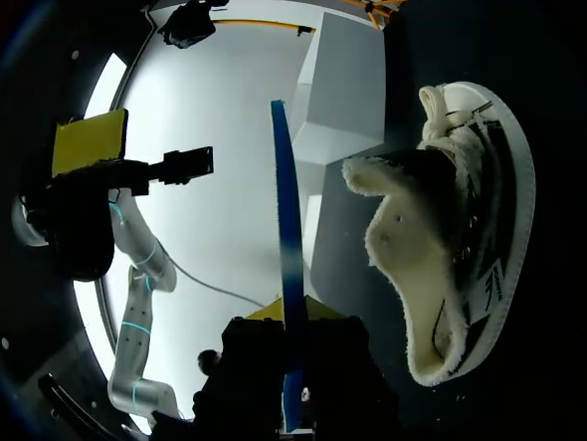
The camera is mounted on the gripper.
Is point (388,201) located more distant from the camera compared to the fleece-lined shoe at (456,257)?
yes

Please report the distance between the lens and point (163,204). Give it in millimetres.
1413 millimetres

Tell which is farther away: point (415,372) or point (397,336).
point (397,336)

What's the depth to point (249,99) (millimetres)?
1403 millimetres

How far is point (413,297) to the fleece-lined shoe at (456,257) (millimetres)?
85 millimetres

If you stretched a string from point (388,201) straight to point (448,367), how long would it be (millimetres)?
142 millimetres

